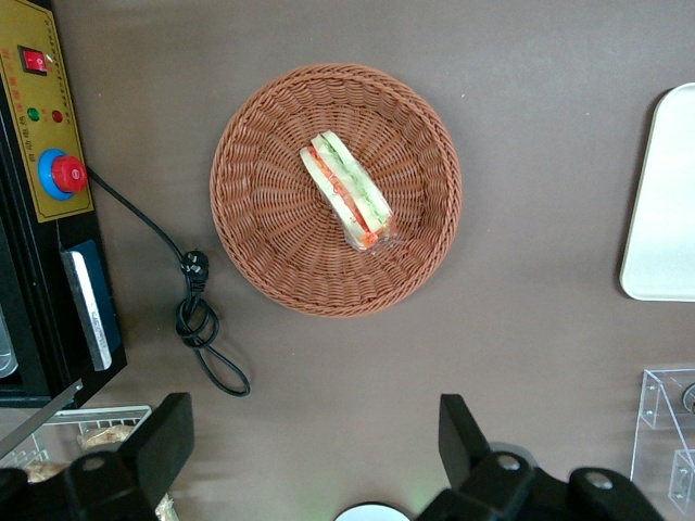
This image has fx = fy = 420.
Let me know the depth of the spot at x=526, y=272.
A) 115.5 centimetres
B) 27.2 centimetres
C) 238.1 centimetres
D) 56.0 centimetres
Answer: D)
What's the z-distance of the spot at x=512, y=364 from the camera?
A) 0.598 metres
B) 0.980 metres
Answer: A)
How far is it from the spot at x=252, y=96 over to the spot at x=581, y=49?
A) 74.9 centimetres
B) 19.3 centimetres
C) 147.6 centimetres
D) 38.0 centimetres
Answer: D)
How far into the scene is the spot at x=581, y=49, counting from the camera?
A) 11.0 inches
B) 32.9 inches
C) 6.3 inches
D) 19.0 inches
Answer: D)
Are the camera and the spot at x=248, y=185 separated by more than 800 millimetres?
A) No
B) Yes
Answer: A)
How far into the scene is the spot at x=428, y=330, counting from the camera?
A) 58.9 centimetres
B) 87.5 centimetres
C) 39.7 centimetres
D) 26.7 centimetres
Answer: A)
